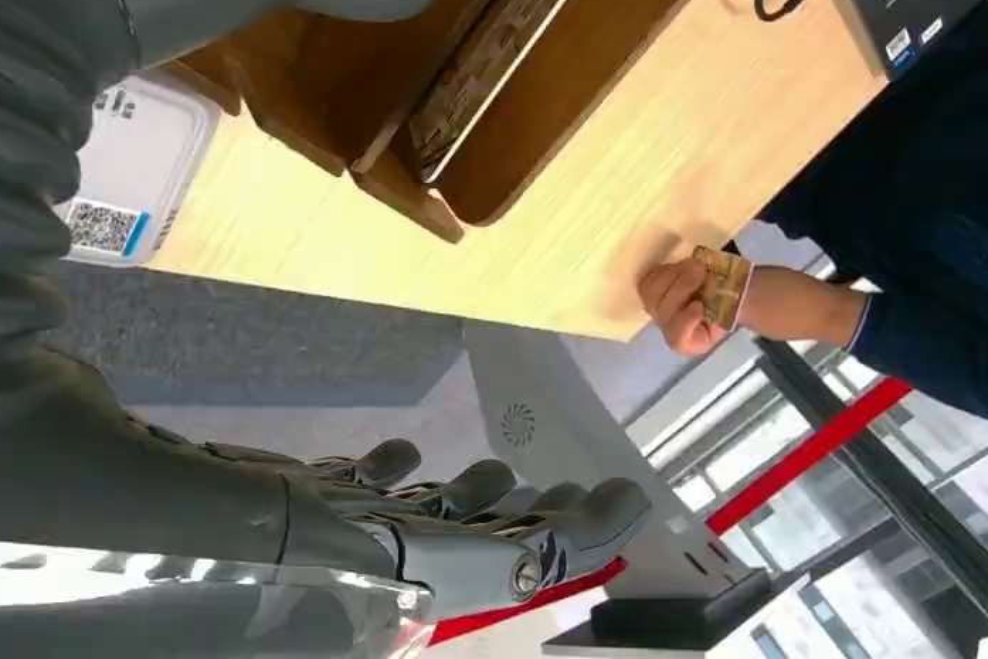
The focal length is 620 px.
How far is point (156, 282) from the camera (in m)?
1.245
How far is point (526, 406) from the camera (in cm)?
132.2
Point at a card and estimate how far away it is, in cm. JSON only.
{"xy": [725, 284], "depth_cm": 50.4}
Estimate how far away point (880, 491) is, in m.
2.863
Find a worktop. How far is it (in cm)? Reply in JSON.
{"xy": [615, 193], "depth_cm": 41.8}
